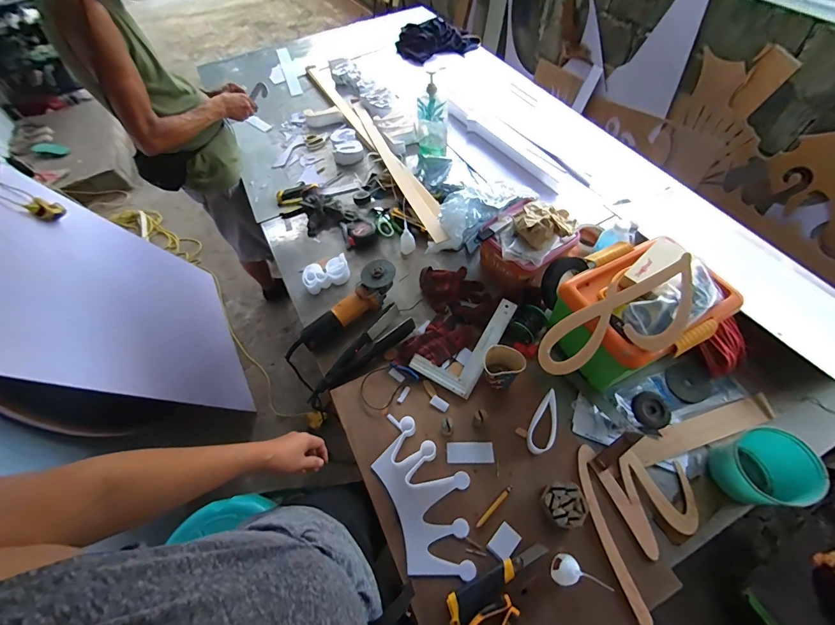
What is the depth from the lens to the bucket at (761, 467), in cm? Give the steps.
Edge pixels: (706, 463), (827, 470)
Actual size across the line of sight ≈ 21.8 cm
Size in pixels = √((827 − 706)² + (470 − 463)²) = 121 px
Focal length ≈ 360 px
Depth = focal length × actual size / size in pixels = 360 × 21.8 / 121 = 64.9 cm
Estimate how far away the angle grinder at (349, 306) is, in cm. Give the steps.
Edge pixels: (393, 264), (310, 348)
Actual size across the line of sight ≈ 29.7 cm
Size in pixels = √((393 − 310)² + (348 − 264)²) = 118 px
Depth = focal length × actual size / size in pixels = 360 × 29.7 / 118 = 90.6 cm
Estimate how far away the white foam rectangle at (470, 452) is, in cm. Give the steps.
Edge pixels: (446, 452), (494, 453)
Actual size across the line of sight ≈ 9.7 cm
Size in pixels = √((494 − 446)² + (453 − 452)²) = 48 px
Depth = focal length × actual size / size in pixels = 360 × 9.7 / 48 = 72.7 cm
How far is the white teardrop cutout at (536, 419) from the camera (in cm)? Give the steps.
Edge pixels: (554, 389), (532, 454)
Actual size across the line of sight ≈ 14.1 cm
Size in pixels = √((554 − 532)² + (454 − 389)²) = 69 px
Depth = focal length × actual size / size in pixels = 360 × 14.1 / 69 = 73.6 cm
